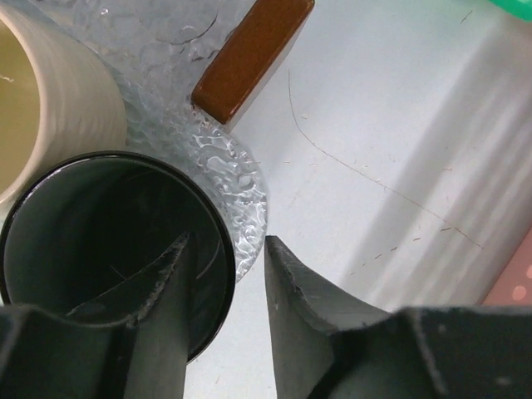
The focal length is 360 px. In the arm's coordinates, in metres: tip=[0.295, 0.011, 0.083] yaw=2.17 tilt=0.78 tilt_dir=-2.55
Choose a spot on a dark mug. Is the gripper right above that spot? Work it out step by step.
Dark mug: pixel (100, 216)
Spot straight below the gripper: (230, 219)
Offset right in the picture ≈ -0.073 m
Offset up in the picture ≈ 0.006 m
Picture right, in the arm's axes = (cos(yaw), sin(yaw)) = (cos(2.17), sin(2.17)) = (-0.564, 0.826)
Picture up, in the arm's axes = (-sin(yaw), cos(yaw)) = (-0.826, -0.564)
Move = offset right × picture right + offset up × picture up = -0.073 × (-0.564, 0.826) + 0.006 × (-0.826, -0.564) = (0.036, -0.064) m
Target = tip + move = (0.295, 0.011) + (0.036, -0.064) = (0.331, -0.053) m
Distance to move = √(0.036² + (-0.064)²) = 0.073 m
Lined up (within 0.02 m)? 0.073 ≥ 0.02, so no
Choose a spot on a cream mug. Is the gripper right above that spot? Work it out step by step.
Cream mug: pixel (2, 103)
Spot straight below the gripper: (230, 219)
Offset right in the picture ≈ -0.131 m
Offset up in the picture ≈ 0.071 m
Picture right, in the arm's axes = (cos(yaw), sin(yaw)) = (cos(2.17), sin(2.17)) = (-0.564, 0.826)
Picture up, in the arm's axes = (-sin(yaw), cos(yaw)) = (-0.826, -0.564)
Move = offset right × picture right + offset up × picture up = -0.131 × (-0.564, 0.826) + 0.071 × (-0.826, -0.564) = (0.015, -0.148) m
Target = tip + move = (0.295, 0.011) + (0.015, -0.148) = (0.310, -0.137) m
Distance to move = √(0.015² + (-0.148)²) = 0.149 m
Lined up (within 0.02 m)? 0.149 ≥ 0.02, so no
